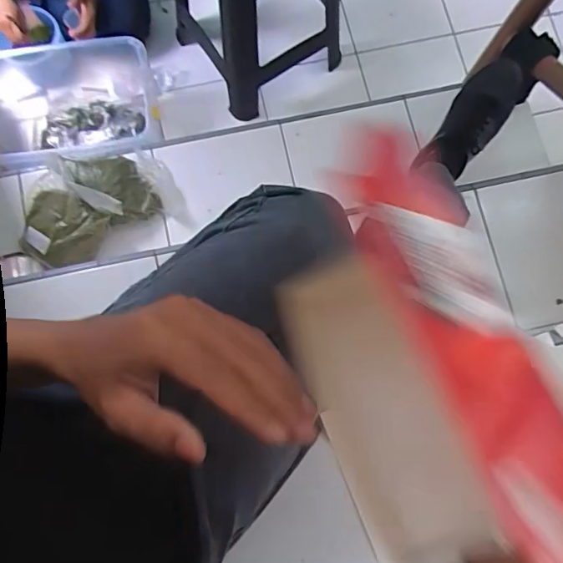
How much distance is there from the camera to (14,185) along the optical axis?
1.05 metres

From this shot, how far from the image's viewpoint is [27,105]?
4.180ft

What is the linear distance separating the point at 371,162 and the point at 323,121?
0.461 feet

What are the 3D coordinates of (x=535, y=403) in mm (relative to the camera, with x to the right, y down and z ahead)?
(124, 60, 240)

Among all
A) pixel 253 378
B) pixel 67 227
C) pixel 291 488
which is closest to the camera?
pixel 253 378

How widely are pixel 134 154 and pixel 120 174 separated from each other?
0.259 ft

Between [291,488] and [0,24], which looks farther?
[0,24]

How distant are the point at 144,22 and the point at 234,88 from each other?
27.5 centimetres

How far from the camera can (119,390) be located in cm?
25.5

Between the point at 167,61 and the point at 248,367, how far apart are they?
4.184 feet

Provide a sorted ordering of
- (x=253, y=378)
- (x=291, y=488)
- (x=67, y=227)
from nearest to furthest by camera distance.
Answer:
(x=253, y=378)
(x=291, y=488)
(x=67, y=227)

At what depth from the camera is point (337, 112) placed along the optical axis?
1.08 meters

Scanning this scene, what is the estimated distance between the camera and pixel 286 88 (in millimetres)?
1345

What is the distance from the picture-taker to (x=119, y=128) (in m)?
1.26

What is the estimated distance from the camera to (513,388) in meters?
0.24

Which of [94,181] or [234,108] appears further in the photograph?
[234,108]

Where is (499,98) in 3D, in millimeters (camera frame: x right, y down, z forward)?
(406, -339, 907)

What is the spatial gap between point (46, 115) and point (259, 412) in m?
1.30

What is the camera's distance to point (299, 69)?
4.375ft

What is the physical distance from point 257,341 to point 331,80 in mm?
1291

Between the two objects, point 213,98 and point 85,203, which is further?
point 213,98

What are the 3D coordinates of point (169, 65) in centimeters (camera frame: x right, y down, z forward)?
(-30.4, -58.5, 132.2)

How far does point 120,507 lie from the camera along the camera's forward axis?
41.3cm
